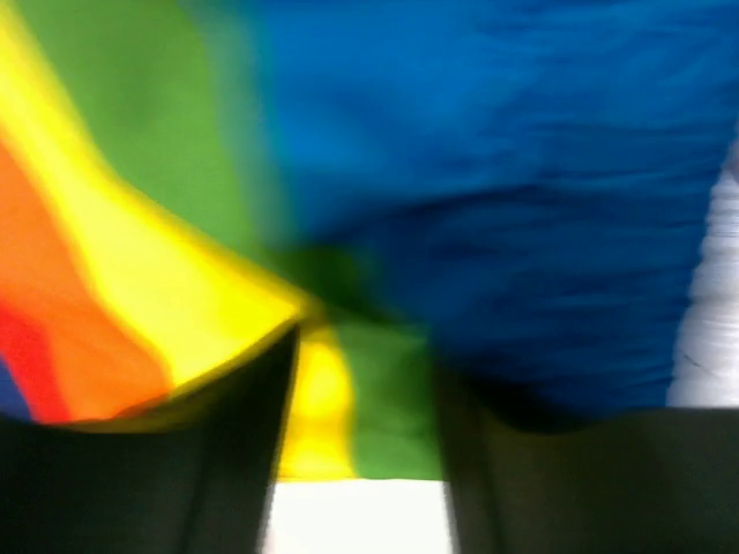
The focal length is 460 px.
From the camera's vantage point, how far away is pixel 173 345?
0.553ft

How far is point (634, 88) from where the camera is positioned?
9.8cm

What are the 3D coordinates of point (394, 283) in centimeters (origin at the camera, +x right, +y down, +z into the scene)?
(0.4, 0.3, 13.3)

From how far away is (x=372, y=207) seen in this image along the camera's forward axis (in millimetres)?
123

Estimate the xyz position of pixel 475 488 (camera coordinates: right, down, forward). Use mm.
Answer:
(16, 37, 78)

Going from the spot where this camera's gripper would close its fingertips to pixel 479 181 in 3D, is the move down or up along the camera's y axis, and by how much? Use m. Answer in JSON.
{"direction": "up", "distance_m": 0.042}

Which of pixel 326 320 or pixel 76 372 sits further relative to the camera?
pixel 76 372

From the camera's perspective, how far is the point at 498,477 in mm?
63

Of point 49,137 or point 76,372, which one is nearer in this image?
point 49,137

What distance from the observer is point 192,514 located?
6.9cm

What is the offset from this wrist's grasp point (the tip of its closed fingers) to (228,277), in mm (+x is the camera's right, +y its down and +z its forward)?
(-45, -18, 2)

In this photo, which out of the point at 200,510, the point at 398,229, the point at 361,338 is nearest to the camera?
the point at 200,510

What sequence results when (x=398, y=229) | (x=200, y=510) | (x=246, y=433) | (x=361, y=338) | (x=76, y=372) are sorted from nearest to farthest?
(x=200, y=510) < (x=246, y=433) < (x=398, y=229) < (x=361, y=338) < (x=76, y=372)

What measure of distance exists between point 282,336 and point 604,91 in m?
0.10

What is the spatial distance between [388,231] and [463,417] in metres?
0.06

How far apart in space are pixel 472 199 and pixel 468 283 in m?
0.02

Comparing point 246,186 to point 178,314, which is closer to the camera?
point 246,186

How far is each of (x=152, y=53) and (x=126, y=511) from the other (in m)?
0.12

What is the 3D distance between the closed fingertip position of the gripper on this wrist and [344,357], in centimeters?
1.1

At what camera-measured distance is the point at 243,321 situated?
0.16 metres

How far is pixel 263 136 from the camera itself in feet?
0.41

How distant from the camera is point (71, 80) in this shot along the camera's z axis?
0.427 ft

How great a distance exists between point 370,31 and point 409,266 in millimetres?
60

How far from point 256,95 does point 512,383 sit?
0.324ft

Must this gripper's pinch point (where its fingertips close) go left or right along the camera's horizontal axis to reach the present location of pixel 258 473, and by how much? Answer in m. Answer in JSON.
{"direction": "left", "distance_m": 0.022}

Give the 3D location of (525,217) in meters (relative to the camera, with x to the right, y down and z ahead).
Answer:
(0.037, -0.014, 0.114)

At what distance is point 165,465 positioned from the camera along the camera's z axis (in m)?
0.06
